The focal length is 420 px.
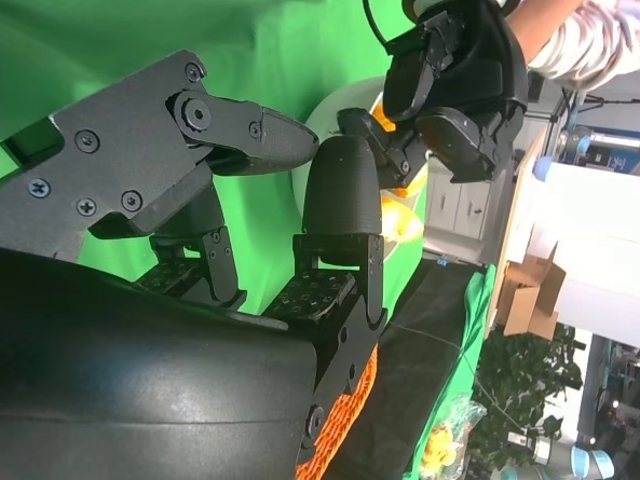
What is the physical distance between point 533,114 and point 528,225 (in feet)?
2.143

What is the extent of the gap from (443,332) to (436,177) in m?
1.515

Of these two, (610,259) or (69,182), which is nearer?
(69,182)

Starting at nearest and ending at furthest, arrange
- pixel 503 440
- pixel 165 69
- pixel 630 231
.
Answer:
pixel 165 69
pixel 503 440
pixel 630 231

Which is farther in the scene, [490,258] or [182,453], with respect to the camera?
[490,258]

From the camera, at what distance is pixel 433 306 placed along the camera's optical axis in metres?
1.346

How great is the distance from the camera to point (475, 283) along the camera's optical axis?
1.421 m

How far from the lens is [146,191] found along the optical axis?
0.319ft

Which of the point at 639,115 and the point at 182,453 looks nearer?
the point at 182,453

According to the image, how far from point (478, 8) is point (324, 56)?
6.35 inches

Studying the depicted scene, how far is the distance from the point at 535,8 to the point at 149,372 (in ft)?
1.213

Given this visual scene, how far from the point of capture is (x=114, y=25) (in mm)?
216

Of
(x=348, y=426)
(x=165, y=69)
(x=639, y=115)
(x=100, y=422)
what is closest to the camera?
(x=100, y=422)

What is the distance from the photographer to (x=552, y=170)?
2476 millimetres

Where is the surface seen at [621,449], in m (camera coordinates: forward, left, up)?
(4.569, -3.388, -2.358)

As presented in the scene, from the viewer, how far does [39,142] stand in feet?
0.283

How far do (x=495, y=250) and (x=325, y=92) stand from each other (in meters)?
2.386

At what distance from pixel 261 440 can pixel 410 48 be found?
9.83 inches

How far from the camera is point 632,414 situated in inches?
178.98

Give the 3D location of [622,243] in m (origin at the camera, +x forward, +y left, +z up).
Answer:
(2.430, -1.793, -0.019)

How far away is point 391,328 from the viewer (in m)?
1.277

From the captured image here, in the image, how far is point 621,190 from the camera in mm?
2329

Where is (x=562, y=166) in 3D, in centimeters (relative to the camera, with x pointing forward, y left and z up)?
(244.2, -143.7, 43.4)
